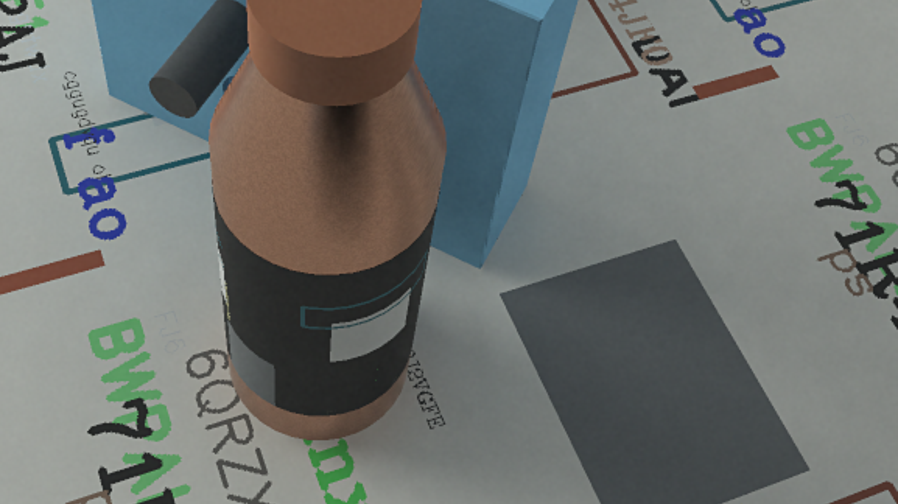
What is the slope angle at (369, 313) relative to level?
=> 90°
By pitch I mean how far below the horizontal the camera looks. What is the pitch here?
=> 58°
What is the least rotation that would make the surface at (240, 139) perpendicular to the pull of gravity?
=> 69°
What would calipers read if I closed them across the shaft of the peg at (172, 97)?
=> 1.3 cm
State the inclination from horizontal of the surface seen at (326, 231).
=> 72°
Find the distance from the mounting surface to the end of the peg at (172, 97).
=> 2.9 cm
